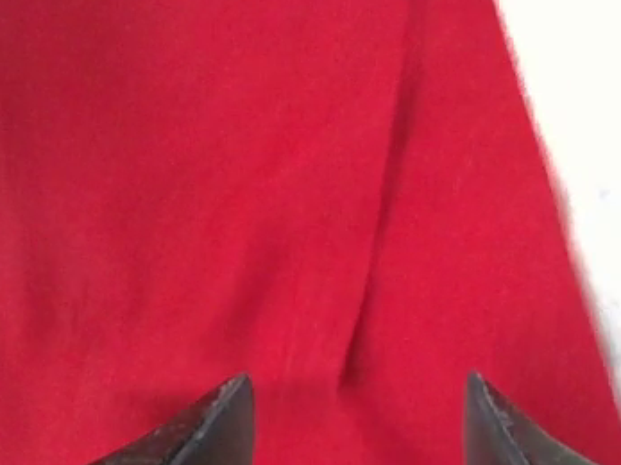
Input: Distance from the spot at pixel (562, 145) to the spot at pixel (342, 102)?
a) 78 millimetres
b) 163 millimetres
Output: a
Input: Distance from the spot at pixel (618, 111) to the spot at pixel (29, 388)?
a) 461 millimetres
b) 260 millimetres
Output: b
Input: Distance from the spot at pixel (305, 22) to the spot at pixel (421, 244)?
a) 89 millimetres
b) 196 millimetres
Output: a
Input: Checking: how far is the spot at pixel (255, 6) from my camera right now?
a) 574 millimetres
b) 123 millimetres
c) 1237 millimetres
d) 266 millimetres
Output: d
